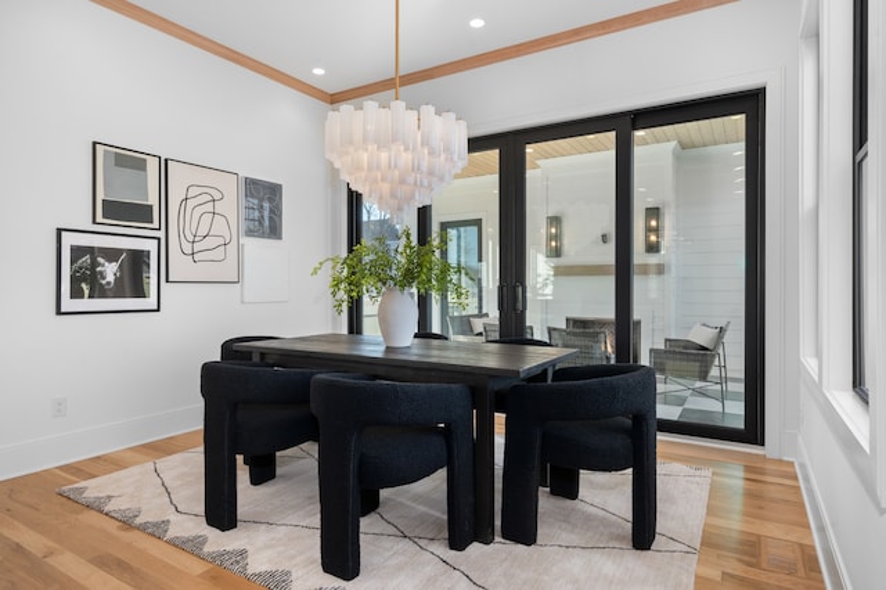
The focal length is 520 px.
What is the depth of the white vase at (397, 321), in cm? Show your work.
Endpoints: (395, 287), (395, 347)
Actual size ≈ 33.8 cm
Size in pixels = 347 - 287 = 60 px
Distance from the camera = focal length · actual size / size in pixels = 520 · 33.8 / 60 = 292.9 cm
